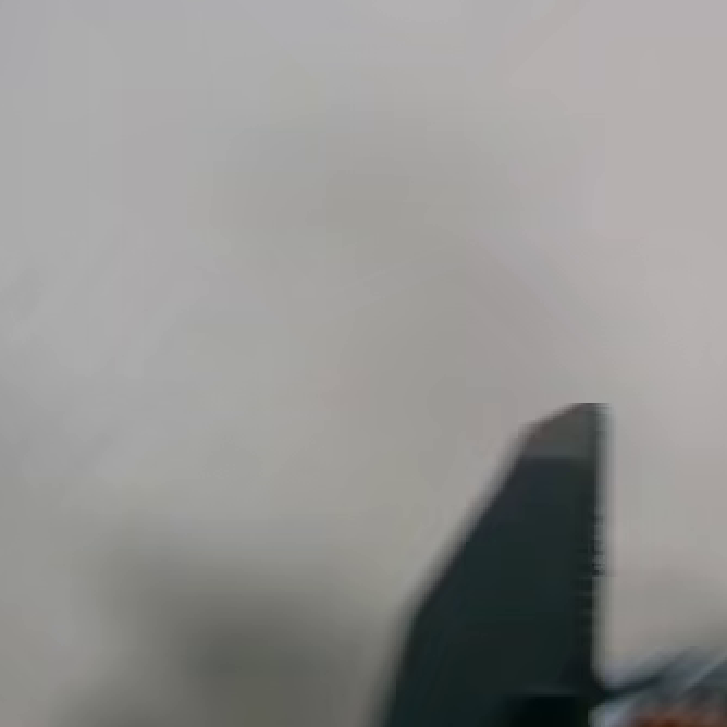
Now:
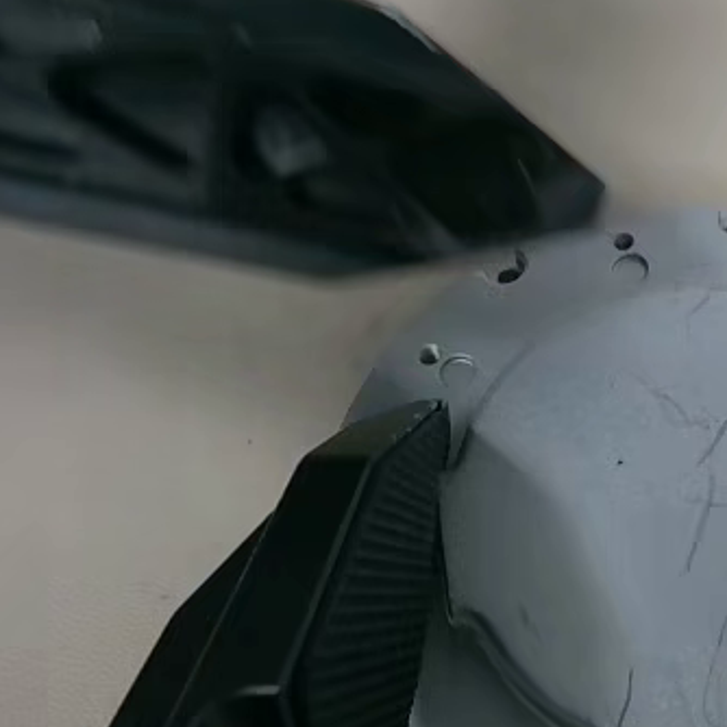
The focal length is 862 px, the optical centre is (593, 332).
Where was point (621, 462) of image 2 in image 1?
out of view
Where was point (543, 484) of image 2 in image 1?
out of view
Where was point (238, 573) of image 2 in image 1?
on the gripper
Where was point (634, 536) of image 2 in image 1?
out of view
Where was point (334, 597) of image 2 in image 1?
on the gripper
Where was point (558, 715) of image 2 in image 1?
out of view
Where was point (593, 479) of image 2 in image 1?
out of view
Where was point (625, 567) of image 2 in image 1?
out of view
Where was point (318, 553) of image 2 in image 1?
on the gripper
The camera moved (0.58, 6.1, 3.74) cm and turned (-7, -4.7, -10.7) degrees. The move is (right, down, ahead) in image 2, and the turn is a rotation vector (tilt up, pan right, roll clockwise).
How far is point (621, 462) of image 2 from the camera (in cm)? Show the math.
Match in image 1: out of view, so can't triangulate
Depth by eye ≈ 9.4 cm
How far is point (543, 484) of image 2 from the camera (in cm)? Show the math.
Match in image 1: out of view, so can't triangulate
Depth by eye ≈ 9.3 cm
